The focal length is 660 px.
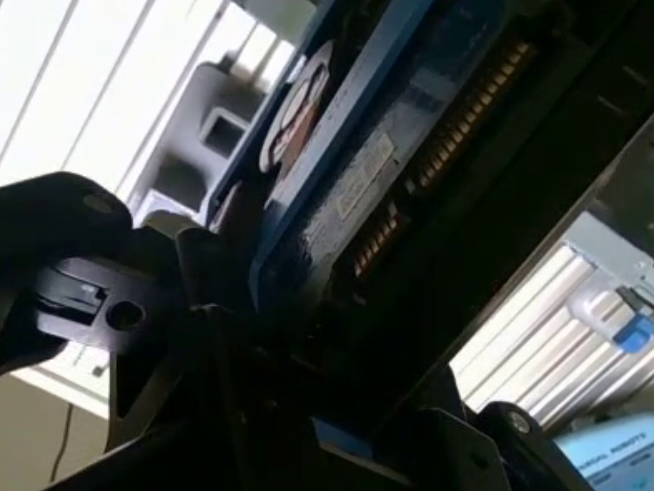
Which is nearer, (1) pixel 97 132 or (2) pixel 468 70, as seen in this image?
(2) pixel 468 70

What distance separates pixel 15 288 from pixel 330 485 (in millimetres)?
50

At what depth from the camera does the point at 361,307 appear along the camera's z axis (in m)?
0.10

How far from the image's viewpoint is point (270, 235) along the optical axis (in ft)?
0.41

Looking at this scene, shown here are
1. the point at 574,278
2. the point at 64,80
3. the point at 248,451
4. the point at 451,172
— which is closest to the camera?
the point at 248,451

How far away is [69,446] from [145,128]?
0.29 meters

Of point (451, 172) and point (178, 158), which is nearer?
point (451, 172)

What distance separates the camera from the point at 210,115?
404mm

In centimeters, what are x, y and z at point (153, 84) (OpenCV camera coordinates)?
(-11.5, -10.6, 43.2)

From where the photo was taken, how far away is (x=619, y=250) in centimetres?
31.7

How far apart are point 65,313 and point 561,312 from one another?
49.5cm

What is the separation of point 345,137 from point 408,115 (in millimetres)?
20

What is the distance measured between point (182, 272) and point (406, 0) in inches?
2.33

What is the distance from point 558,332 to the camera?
0.55m

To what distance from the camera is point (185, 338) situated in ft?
0.30

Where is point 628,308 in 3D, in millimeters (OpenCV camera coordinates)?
(168, 36, 378)

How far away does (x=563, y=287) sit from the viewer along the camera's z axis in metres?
0.52

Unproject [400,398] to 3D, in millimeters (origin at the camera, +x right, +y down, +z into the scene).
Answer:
(11, 24, 100)

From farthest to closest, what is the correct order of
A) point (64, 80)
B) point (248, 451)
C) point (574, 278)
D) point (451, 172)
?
point (574, 278), point (64, 80), point (451, 172), point (248, 451)

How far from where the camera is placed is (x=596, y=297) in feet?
1.20

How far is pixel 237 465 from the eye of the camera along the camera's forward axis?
68mm

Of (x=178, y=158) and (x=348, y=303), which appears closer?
(x=348, y=303)

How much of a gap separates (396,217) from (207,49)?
364 mm
